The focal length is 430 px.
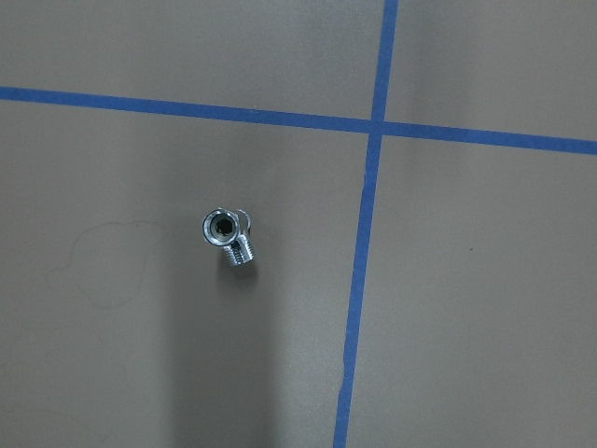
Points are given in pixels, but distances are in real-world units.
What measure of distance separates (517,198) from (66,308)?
362mm

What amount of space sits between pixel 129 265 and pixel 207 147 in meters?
0.112

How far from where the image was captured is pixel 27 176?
13.42 inches

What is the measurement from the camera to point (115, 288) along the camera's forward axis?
34.3cm

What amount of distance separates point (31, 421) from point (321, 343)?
251mm

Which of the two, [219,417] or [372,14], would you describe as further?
[219,417]

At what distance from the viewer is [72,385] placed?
35.1 centimetres

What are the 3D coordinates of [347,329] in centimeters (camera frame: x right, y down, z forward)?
(3.8, 8.3, 33.5)

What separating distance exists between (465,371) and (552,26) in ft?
0.864

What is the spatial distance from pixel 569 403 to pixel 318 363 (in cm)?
19.5

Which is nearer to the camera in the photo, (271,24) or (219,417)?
(271,24)

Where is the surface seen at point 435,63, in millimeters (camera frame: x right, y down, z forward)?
(101, -117, 317)

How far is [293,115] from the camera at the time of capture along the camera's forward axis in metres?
0.326

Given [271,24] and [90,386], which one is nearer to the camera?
[271,24]

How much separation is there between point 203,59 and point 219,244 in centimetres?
14.9

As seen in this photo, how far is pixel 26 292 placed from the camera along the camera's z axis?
347 mm

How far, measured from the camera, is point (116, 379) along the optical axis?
0.349m

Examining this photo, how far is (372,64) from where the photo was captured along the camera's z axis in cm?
32.0

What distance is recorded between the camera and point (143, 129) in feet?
1.094

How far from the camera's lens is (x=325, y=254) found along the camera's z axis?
332 mm

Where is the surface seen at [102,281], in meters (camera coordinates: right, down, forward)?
(-0.157, 0.047, 0.343)
